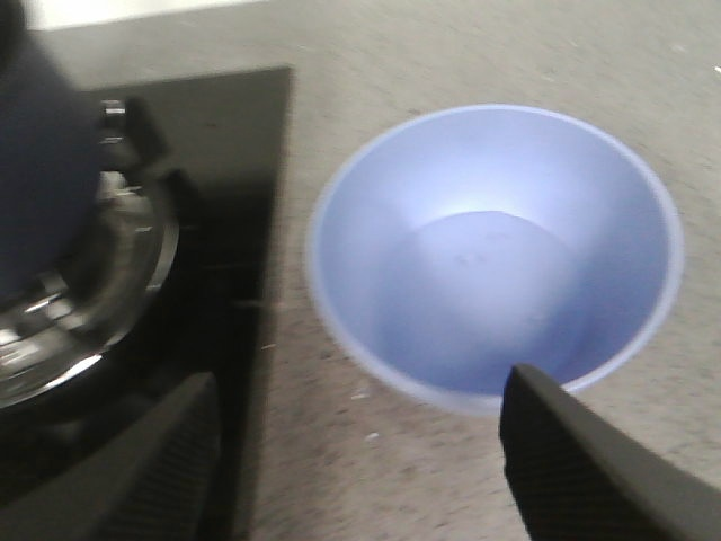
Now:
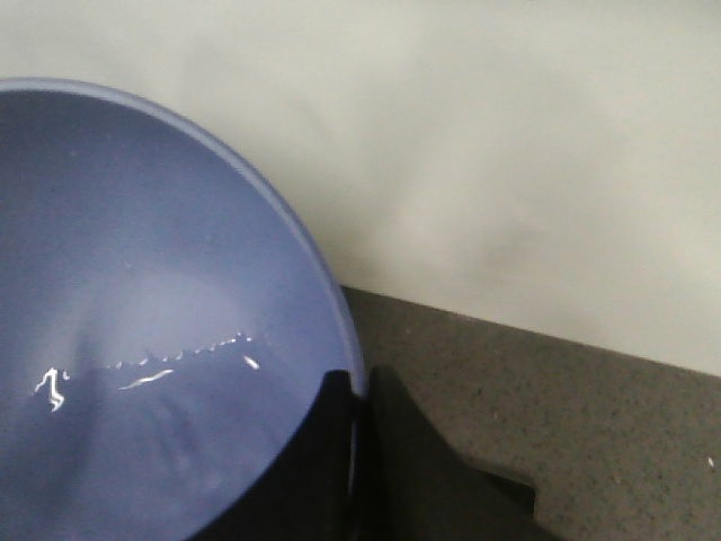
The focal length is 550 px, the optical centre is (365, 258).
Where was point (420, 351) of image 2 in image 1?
[197, 37]
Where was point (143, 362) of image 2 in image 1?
out of view
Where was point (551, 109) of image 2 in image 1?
out of view
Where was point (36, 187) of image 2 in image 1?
out of view
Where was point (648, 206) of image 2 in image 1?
out of view
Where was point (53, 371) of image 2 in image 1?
out of view
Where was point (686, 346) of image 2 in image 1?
out of view
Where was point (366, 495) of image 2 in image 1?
on the gripper
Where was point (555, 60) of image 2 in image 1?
out of view
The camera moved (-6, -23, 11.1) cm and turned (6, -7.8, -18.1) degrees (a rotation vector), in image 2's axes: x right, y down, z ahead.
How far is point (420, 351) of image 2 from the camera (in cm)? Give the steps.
In image 1: (197, 37)
Lens distortion: small
Without the rotation = (197, 37) rotated by (-6, 7.8, 18.1) degrees = (342, 78)
Parallax in y = 78 − 351 = -273 px
Pixels from centre = 78 − 258 = -180 px
Depth = (focal length × move down − pixels from centre × move ahead) ÷ parallax = (550 × (-23) − (-180) × 11.1) ÷ (-273) = (-12650 − (-1998)) ÷ (-273) = -10652 ÷ (-273) = 39.0 cm
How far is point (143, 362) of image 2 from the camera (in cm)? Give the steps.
In image 1: out of view, so can't triangulate
Depth by eye ≈ 17.7 cm
